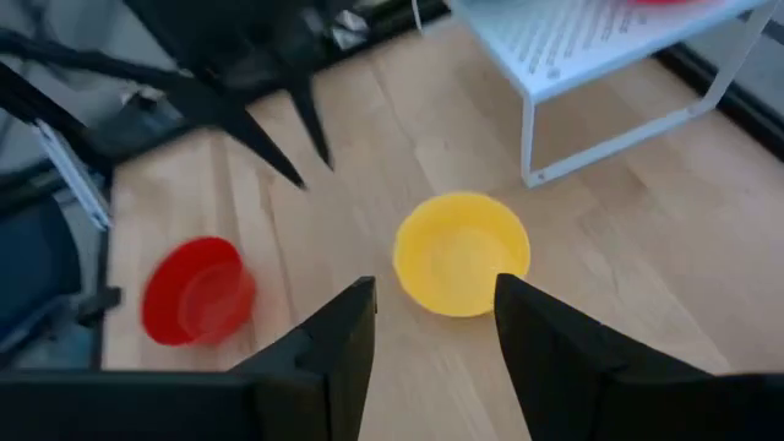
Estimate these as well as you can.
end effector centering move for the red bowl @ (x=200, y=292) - Left 23.3 cm; down 17.6 cm
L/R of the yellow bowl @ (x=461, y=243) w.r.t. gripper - Right
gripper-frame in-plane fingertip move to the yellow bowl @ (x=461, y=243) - Right 5.6 cm; down 10.2 cm
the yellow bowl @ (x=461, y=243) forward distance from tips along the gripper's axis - 26.8 cm
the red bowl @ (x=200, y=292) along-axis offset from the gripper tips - 29.8 cm
